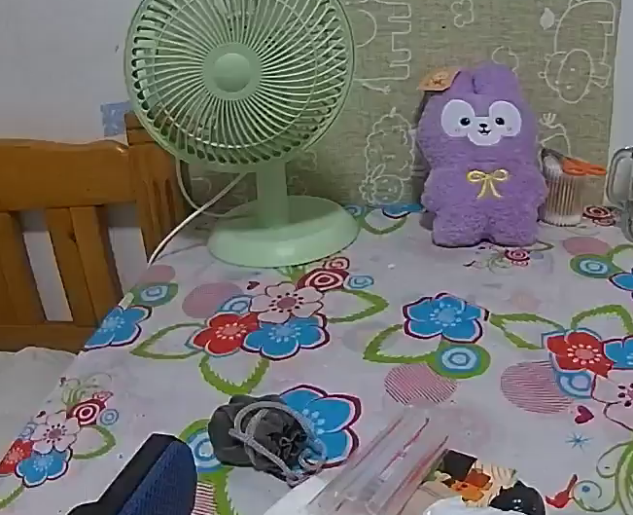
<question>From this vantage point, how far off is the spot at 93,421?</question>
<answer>around 16.4 inches</answer>
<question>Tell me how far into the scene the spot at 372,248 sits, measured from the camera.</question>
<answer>around 25.7 inches</answer>
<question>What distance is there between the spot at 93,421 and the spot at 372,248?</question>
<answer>around 14.0 inches</answer>
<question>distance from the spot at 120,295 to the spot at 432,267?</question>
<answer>around 19.8 inches</answer>
